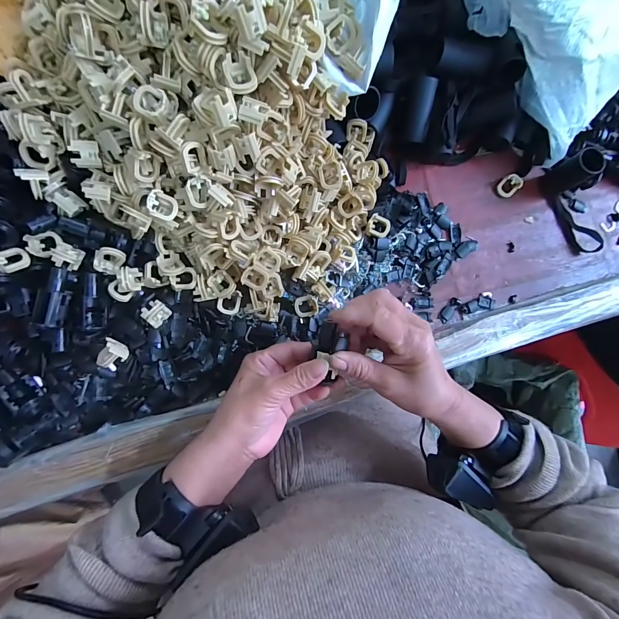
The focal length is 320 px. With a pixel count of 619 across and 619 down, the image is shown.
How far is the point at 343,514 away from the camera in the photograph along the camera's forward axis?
8.65 inches

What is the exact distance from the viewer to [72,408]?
1.011 ft

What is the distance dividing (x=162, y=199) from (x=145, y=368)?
6.25 inches

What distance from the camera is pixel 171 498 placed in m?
0.239

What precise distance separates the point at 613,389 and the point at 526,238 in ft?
1.617

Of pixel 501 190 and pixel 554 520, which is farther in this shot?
pixel 501 190

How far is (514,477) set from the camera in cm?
26.7

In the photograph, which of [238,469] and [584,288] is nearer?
[238,469]

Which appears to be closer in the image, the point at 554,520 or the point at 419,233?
the point at 554,520

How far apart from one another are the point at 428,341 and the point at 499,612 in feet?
0.492

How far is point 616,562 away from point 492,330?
0.711 feet

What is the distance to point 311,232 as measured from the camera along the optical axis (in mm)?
315

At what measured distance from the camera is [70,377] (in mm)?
307

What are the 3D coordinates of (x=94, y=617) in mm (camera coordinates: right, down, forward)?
(-145, 207, 218)

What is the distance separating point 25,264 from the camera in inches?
11.19

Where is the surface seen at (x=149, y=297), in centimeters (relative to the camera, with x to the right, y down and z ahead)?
(-15.6, -1.1, 31.4)

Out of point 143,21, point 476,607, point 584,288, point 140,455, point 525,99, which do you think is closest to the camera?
point 476,607

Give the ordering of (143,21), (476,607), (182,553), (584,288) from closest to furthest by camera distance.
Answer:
(476,607)
(143,21)
(182,553)
(584,288)

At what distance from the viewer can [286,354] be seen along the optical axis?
0.285 m

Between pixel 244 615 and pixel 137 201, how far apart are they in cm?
29.6

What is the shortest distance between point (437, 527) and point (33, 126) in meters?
0.421

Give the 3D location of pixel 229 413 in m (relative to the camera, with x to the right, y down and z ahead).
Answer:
(-0.062, 0.080, 0.250)

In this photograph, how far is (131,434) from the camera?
0.305 m
